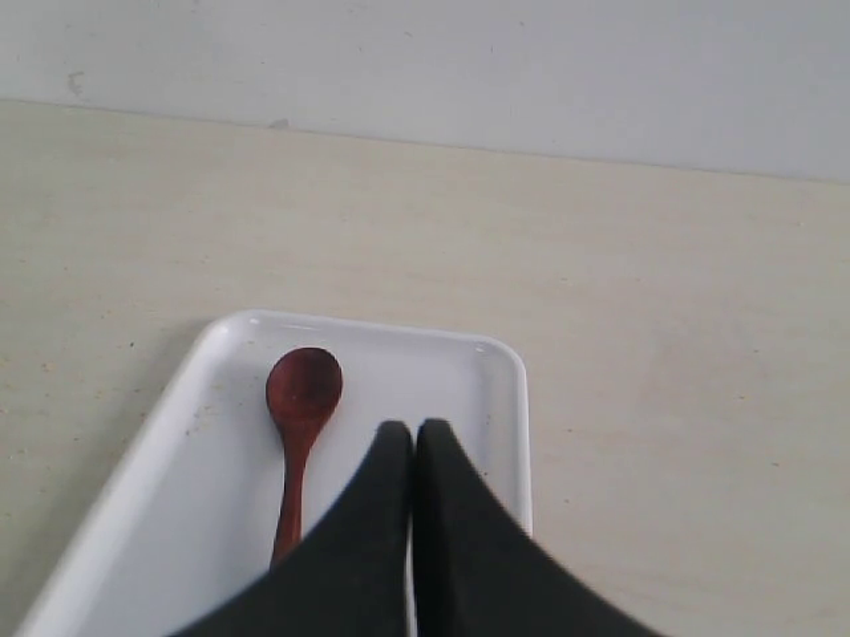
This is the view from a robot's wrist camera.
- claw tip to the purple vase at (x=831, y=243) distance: no purple vase in view
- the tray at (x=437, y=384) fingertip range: 27cm
